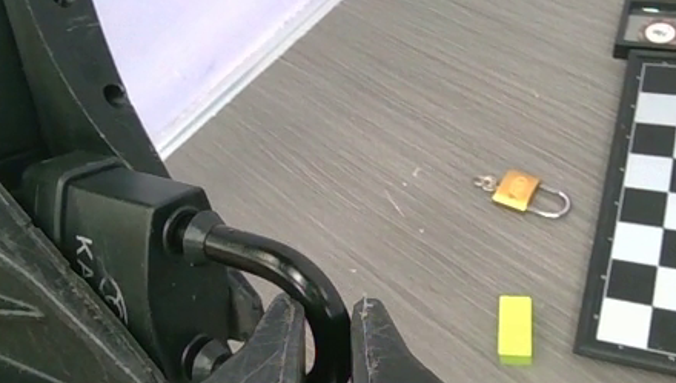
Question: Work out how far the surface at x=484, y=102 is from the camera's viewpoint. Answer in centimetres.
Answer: Its depth is about 67 cm.

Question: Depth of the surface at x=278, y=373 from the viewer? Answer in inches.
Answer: Approximately 4 in.

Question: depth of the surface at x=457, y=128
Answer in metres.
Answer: Maybe 0.66 m.

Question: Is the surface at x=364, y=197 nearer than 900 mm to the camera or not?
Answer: Yep

